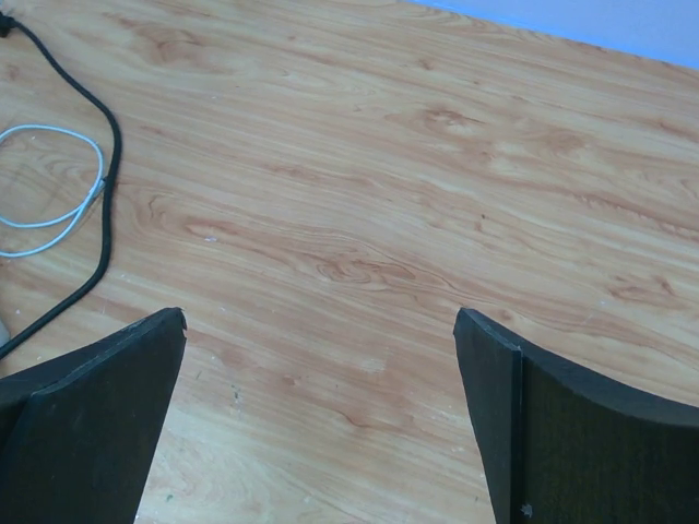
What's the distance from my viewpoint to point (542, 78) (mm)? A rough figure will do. 493 mm.
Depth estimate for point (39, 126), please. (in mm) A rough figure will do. 456 mm.
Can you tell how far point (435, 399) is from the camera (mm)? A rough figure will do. 361 mm.
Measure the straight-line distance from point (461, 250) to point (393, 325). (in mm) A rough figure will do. 92 mm.
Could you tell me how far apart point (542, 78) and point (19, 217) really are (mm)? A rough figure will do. 533 mm.
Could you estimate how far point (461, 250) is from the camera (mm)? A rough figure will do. 413 mm.
